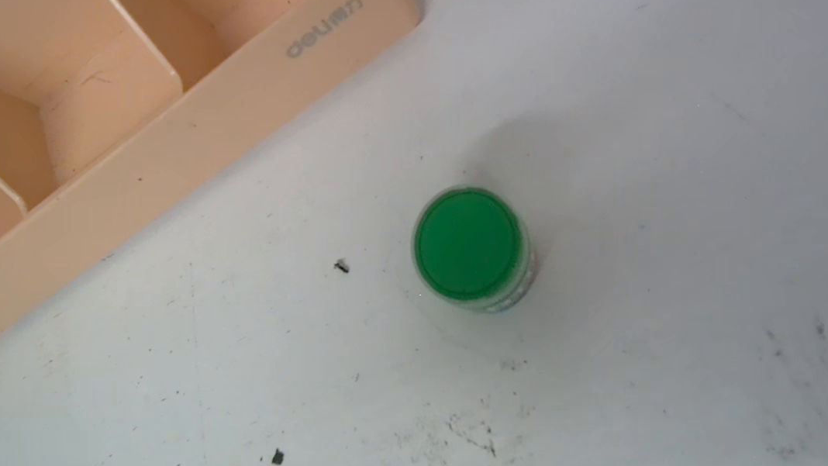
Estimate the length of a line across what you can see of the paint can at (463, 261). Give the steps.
True size ≈ 3.1 cm
Edges: (432, 293), (514, 211)
Size in the image = √((514 − 432)² + (293 − 211)²) = 116 px
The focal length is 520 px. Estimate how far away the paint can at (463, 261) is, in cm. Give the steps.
Depth = focal length × true size / size in the image = 520 × 3.1 / 116 = 13.9 cm
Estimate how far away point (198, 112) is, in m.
0.189
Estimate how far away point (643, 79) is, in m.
0.172
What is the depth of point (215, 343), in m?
0.214
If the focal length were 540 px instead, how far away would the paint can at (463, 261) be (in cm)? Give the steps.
Depth = focal length × true size / size in the image = 540 × 3.1 / 116 = 14.4 cm
